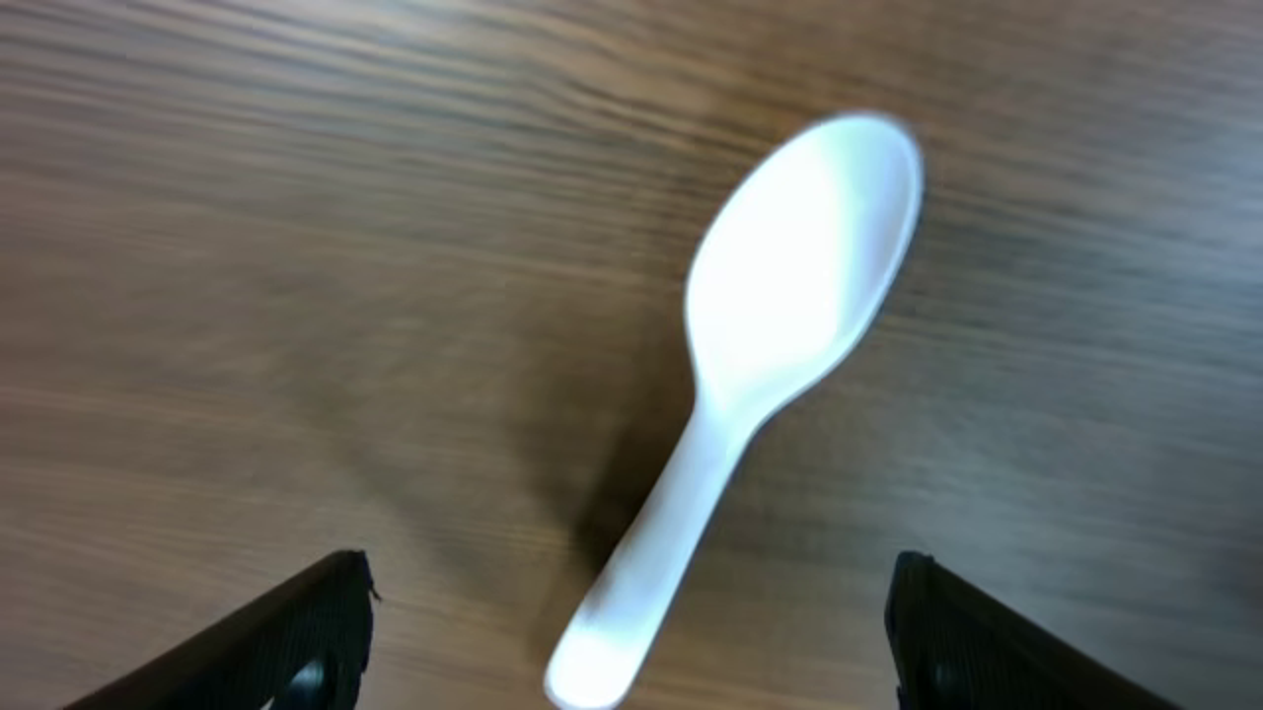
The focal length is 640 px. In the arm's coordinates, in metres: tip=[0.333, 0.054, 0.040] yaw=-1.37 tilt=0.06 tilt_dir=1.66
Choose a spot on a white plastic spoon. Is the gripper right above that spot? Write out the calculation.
White plastic spoon: pixel (804, 245)
Going straight down, the gripper lands at: (643, 411)
Gap right in the image: about 0.028 m
Gap up in the image: about 0.040 m
Image right, in the arm's axes = (cos(yaw), sin(yaw)) = (cos(-1.37), sin(-1.37)) = (0.199, -0.980)
Image up, in the arm's axes = (-sin(yaw), cos(yaw)) = (0.980, 0.199)
Move = gap right * image right + gap up * image up = 0.028 * (0.199, -0.980) + 0.040 * (0.980, 0.199) = (0.045, -0.019) m
New position = tip + move = (0.333, 0.054) + (0.045, -0.019) = (0.378, 0.035) m
Distance to move = sqrt(0.045^2 + (-0.019)^2) = 0.049 m
Lined up (within 0.02 m)? 0.049 >= 0.02, so no
